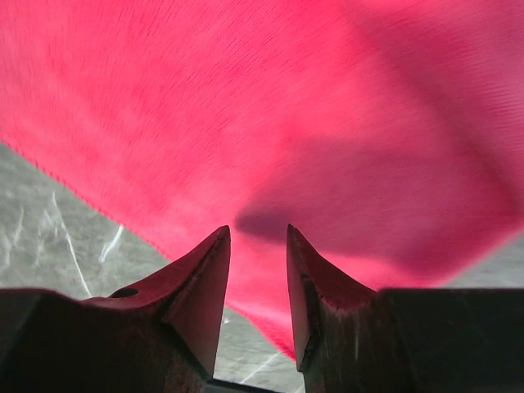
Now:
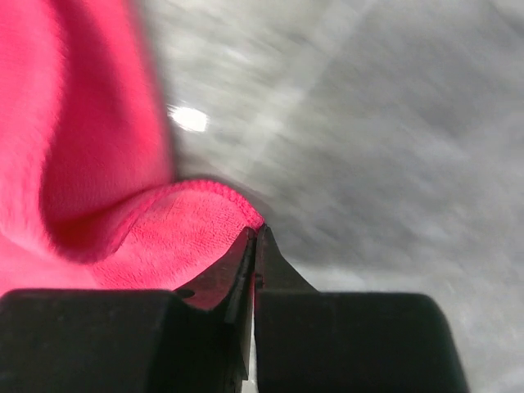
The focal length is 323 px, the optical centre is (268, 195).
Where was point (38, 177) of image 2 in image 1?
out of view
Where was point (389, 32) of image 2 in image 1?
out of view
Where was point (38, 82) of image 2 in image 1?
out of view
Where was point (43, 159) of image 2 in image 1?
out of view
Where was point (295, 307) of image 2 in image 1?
on the gripper
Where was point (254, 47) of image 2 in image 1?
out of view
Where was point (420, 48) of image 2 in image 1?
out of view
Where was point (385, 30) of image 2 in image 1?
out of view
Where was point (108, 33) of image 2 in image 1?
out of view
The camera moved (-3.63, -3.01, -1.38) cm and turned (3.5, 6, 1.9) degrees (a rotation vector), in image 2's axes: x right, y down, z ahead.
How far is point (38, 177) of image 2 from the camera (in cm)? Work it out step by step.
In image 1: out of view, so can't triangulate
Depth ≈ 11.2 cm
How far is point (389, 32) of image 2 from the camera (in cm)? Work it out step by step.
In image 1: out of view, so can't triangulate
Depth ≈ 11.0 cm
